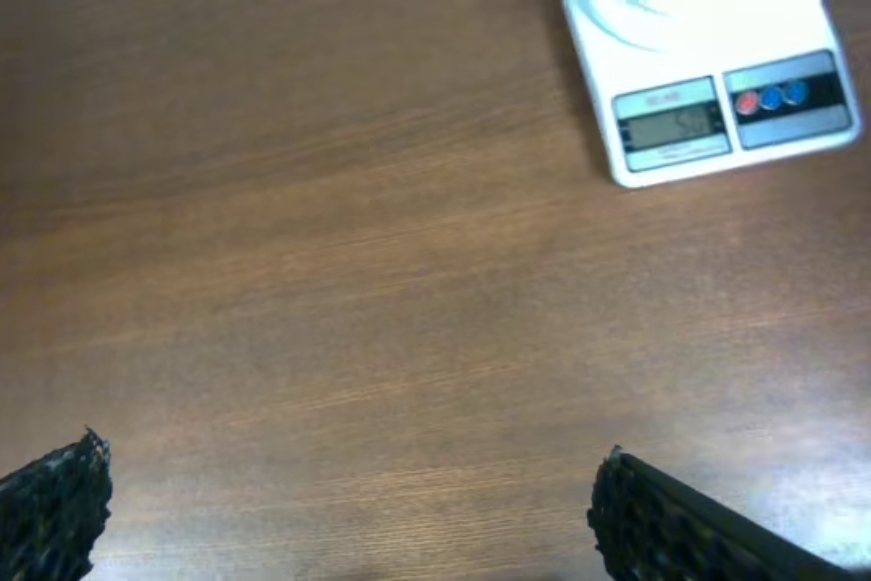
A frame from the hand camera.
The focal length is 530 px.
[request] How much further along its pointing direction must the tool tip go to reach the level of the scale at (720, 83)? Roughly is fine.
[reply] Roughly 30 cm ahead of the tips.
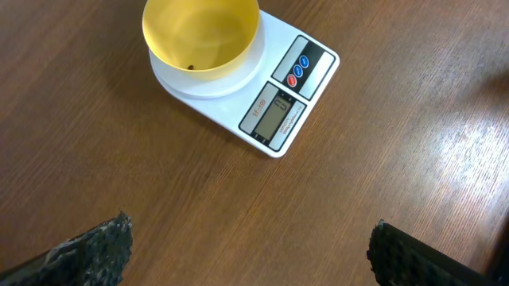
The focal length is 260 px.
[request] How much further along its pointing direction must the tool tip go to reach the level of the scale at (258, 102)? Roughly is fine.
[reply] Roughly 22 cm ahead of the tips.
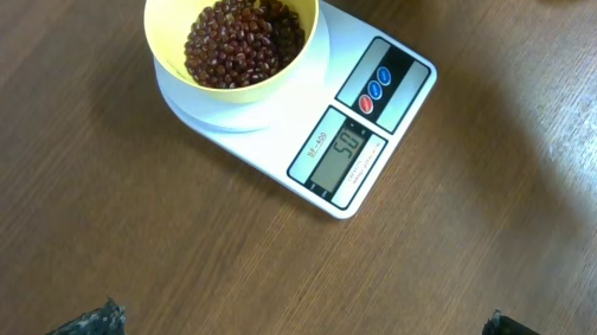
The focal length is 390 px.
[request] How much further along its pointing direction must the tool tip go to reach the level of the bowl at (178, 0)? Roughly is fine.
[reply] Roughly 25 cm ahead of the tips.
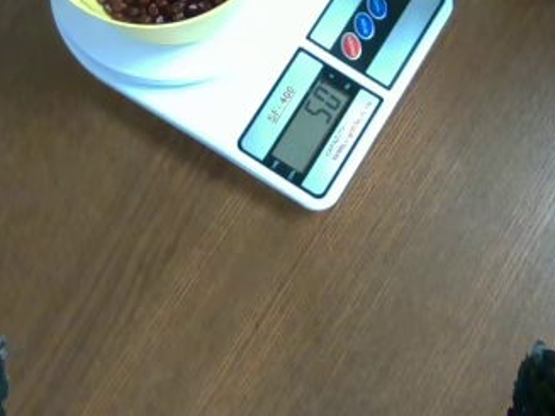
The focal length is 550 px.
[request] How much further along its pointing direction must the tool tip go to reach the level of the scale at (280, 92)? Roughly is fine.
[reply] Roughly 22 cm ahead of the tips.
